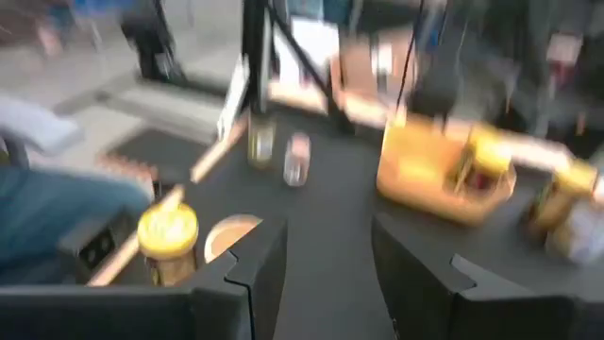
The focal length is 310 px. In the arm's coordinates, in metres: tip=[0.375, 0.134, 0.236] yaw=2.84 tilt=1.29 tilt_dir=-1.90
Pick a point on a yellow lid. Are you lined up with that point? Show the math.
Yellow lid: pixel (168, 230)
Spot straight below the gripper: below the image
Error right in the image ≈ -0.117 m
Error up in the image ≈ 0.104 m
Image right, in the arm's axes = (cos(yaw), sin(yaw)) = (cos(2.84), sin(2.84)) = (-0.955, 0.297)
Image up, in the arm's axes = (-sin(yaw), cos(yaw)) = (-0.297, -0.955)
Move = error right · image right + error up · image up = -0.117 · (-0.955, 0.297) + 0.104 · (-0.297, -0.955) = (0.081, -0.134) m
Goal = tip + move = (0.375, 0.134) + (0.081, -0.134) = (0.456, 0.000) m
Distance to move = √(0.081² + (-0.134)²) = 0.157 m
Lined up (within 0.02 m)? 0.157 ≥ 0.02, so no
